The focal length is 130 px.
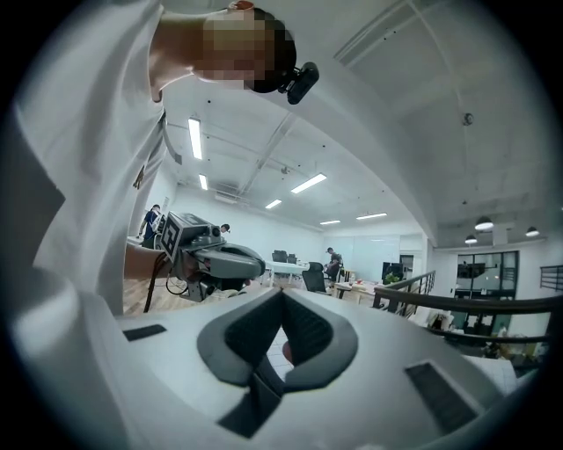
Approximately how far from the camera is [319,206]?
19.769ft

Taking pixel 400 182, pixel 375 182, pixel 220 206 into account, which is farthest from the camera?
pixel 220 206

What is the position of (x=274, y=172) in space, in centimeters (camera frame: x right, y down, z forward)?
(-23.1, -159.5, 400.8)

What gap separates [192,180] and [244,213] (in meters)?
2.577

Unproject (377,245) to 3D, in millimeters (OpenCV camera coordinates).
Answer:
(3692, 860, 4460)

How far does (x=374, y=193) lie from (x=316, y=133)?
3.170 m

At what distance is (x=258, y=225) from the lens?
5663 millimetres

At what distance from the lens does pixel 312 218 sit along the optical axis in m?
6.981

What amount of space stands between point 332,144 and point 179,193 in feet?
18.884

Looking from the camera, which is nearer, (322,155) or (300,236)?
(322,155)

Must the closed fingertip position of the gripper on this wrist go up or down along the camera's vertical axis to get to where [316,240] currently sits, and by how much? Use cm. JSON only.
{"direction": "down", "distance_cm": 79.9}

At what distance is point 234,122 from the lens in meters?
2.144

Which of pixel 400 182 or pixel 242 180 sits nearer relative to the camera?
pixel 400 182

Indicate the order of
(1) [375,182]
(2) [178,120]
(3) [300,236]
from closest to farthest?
(2) [178,120] < (1) [375,182] < (3) [300,236]

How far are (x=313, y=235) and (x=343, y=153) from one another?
4.432 meters

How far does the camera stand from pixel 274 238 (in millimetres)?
5818

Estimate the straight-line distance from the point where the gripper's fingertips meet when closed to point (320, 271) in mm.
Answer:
2138

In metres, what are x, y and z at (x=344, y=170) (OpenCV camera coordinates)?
(1.702, -1.442, 3.311)

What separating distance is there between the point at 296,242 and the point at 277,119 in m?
5.015

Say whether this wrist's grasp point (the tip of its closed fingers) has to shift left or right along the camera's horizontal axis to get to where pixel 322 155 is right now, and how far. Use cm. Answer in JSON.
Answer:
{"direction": "right", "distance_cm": 97.4}

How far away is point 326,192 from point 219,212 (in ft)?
14.130

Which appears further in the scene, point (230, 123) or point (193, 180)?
point (193, 180)

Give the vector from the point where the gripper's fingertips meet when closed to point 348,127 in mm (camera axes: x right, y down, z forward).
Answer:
(510, -778, 710)

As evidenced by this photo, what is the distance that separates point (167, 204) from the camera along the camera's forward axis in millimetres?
4082

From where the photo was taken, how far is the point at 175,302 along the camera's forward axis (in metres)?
1.566

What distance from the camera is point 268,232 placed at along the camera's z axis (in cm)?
577.3

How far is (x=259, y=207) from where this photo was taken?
5.816 meters
